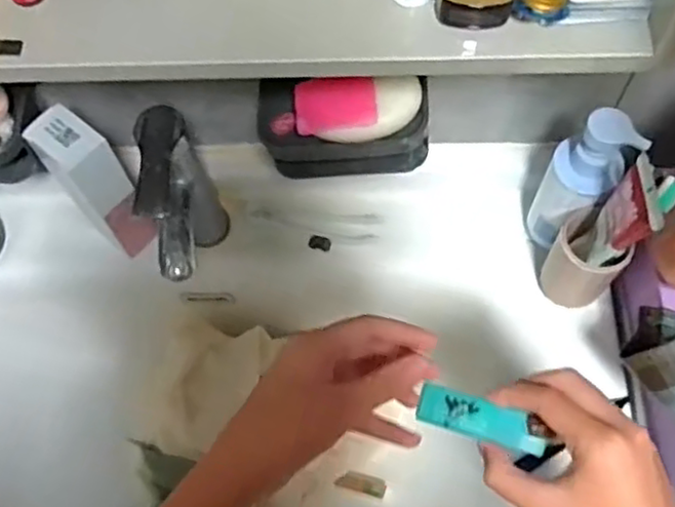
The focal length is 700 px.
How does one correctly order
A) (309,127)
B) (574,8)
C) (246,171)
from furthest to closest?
1. (246,171)
2. (309,127)
3. (574,8)

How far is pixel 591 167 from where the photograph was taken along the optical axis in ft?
1.906

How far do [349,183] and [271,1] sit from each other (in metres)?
0.261

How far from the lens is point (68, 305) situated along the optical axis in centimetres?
74.3

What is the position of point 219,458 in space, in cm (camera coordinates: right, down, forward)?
(-6.2, 10.7, 36.5)

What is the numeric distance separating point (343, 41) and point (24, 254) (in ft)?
1.443

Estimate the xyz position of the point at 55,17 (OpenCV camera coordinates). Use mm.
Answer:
(-180, -151, 445)

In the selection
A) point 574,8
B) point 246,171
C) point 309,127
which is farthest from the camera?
point 246,171

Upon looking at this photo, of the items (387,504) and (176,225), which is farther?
(387,504)

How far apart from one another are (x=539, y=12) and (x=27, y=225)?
1.820ft

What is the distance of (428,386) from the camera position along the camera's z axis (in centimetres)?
41.4

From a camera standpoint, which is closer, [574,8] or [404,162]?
[574,8]

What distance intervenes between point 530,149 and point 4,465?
0.615m

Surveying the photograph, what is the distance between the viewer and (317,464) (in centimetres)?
72.8

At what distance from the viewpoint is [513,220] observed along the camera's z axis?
698 millimetres

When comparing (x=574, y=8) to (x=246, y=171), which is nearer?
(x=574, y=8)

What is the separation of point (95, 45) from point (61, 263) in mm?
352

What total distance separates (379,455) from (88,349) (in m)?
0.329

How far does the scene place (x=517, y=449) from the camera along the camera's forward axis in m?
0.405

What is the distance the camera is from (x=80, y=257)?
743 mm

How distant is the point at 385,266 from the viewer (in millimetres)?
711

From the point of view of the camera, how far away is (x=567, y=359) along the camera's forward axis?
66.8 cm

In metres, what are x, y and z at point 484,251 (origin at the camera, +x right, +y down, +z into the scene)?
(0.148, -0.002, 0.699)
